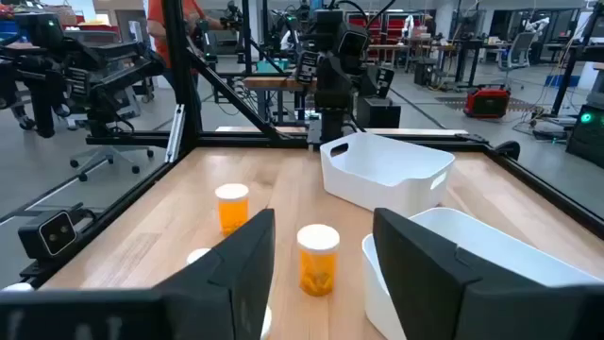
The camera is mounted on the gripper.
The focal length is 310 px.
To pick up the orange bottle, how wide is it across?
A. 0.8 inches
B. 1.6 inches
C. 6.2 inches
D. 3.2 inches
Answer: B.
How long is the orange bottle from one end to the other?
A. 1.8 inches
B. 1.0 inches
C. 3.1 inches
Answer: C.
Quick one: depth of the orange bottle?
A. 59.8 inches
B. 131.3 inches
C. 27.2 inches
D. 12.4 inches
Answer: D.
